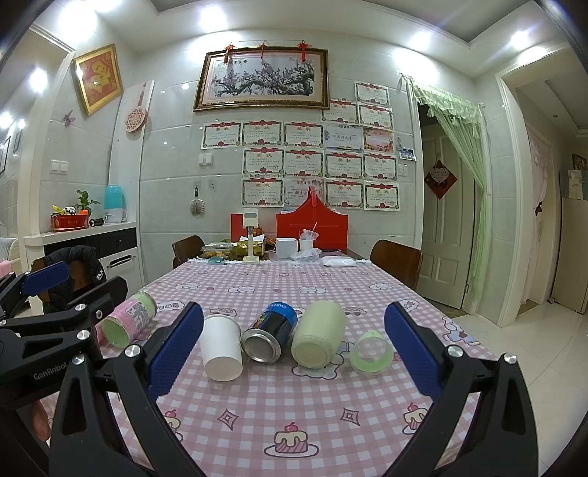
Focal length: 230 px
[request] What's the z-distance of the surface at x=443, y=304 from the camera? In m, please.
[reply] 2.0 m.
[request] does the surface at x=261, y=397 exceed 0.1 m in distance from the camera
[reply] Yes.
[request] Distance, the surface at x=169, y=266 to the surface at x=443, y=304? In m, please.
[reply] 2.6 m.
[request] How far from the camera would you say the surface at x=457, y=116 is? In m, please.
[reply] 1.4 m.
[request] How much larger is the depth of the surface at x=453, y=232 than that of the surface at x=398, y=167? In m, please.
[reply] 0.4 m.
